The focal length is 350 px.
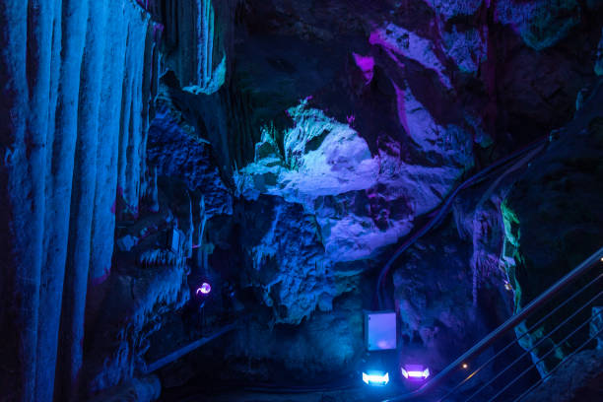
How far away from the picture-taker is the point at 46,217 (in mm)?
1831

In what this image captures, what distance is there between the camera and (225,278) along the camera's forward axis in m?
7.61

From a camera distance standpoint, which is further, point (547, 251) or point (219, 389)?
point (219, 389)

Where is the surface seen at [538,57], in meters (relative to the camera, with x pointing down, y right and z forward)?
(-2.50, 4.13, 6.09)

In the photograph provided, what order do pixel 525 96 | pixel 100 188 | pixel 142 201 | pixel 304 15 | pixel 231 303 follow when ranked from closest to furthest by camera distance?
pixel 100 188 < pixel 142 201 < pixel 304 15 < pixel 525 96 < pixel 231 303

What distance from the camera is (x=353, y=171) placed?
18.8 feet

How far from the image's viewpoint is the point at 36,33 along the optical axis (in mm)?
1683

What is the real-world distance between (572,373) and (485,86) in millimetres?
5694

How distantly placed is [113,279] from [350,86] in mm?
4262

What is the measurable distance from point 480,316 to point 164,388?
6.00 m

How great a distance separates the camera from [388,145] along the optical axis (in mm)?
5855

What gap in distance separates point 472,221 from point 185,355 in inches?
242

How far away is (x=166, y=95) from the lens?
5891mm

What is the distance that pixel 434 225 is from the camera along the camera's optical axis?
6914 millimetres

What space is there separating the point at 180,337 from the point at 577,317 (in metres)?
6.18

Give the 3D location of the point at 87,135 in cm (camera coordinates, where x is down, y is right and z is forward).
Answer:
(-39, -127, 207)

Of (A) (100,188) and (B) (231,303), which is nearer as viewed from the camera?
(A) (100,188)

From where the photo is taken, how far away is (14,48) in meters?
1.59

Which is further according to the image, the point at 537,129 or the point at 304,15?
the point at 537,129

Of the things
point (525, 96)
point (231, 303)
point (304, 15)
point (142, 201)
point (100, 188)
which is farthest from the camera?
point (231, 303)

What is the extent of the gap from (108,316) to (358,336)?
21.1 ft

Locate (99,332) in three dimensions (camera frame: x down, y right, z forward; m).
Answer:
(0.84, -1.30, 2.23)

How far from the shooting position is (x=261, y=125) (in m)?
5.05
